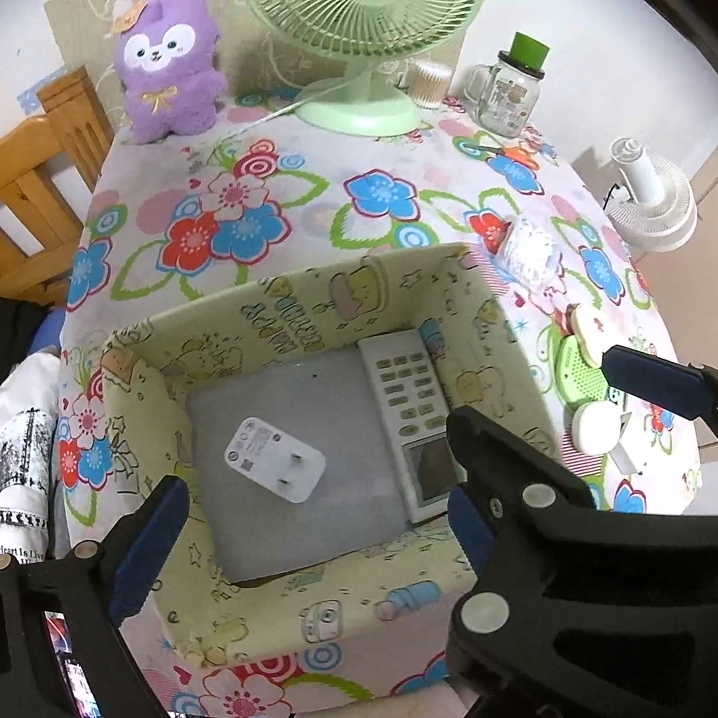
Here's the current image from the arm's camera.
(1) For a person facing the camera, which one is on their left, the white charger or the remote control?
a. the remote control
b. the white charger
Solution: a.
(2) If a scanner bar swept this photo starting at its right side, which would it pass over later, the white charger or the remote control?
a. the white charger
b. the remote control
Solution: a.
